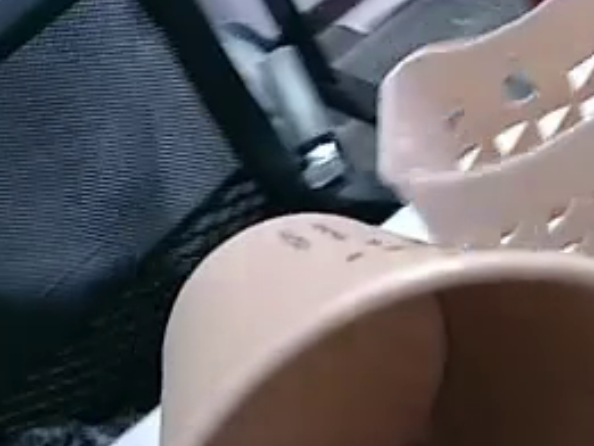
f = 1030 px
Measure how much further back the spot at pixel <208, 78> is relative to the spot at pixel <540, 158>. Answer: ~41.3 cm
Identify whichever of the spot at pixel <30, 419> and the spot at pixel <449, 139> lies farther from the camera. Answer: the spot at pixel <30, 419>
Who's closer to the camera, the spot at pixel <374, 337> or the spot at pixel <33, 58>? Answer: the spot at pixel <374, 337>
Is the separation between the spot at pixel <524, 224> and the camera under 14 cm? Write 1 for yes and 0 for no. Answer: 0
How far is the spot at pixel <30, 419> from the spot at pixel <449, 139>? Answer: ~55.8 cm
